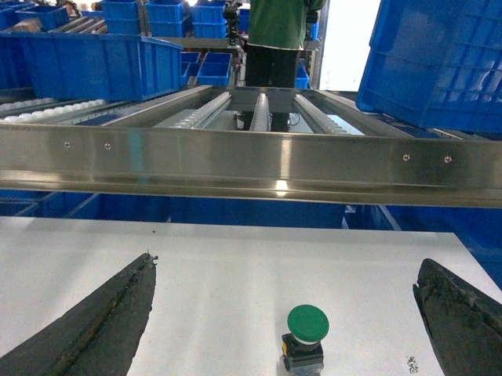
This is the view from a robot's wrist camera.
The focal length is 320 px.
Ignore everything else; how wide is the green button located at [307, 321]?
36 millimetres

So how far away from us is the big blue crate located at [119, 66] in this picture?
872 millimetres

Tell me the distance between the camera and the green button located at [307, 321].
285 millimetres

